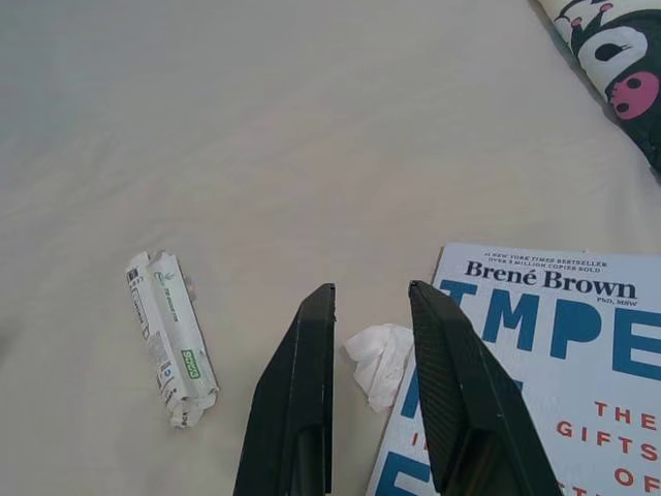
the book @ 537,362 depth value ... 24 centimetres
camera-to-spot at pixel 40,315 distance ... 33 centimetres
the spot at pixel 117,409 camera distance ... 28 centimetres
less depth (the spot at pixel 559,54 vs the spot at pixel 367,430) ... the spot at pixel 367,430
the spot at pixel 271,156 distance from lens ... 39 centimetres
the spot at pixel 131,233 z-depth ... 36 centimetres
